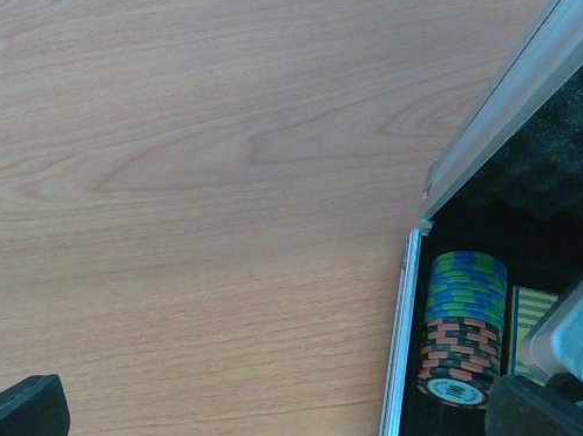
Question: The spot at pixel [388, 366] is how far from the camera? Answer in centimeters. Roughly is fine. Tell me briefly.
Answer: In camera coordinates, the spot at pixel [388, 366] has a depth of 24 cm.

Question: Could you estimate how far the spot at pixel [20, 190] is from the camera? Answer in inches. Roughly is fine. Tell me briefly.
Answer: The camera sees the spot at pixel [20, 190] at a depth of 12 in.

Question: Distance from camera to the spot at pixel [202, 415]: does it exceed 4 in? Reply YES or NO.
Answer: YES

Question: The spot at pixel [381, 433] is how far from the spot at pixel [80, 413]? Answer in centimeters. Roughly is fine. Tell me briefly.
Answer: distance from the spot at pixel [80, 413] to the spot at pixel [381, 433] is roughly 17 cm

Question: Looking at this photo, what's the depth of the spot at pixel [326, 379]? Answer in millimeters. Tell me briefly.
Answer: In camera coordinates, the spot at pixel [326, 379] has a depth of 258 mm.

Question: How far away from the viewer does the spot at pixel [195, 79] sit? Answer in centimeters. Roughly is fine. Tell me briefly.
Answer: Along the camera's viewing axis, the spot at pixel [195, 79] is 34 cm out.

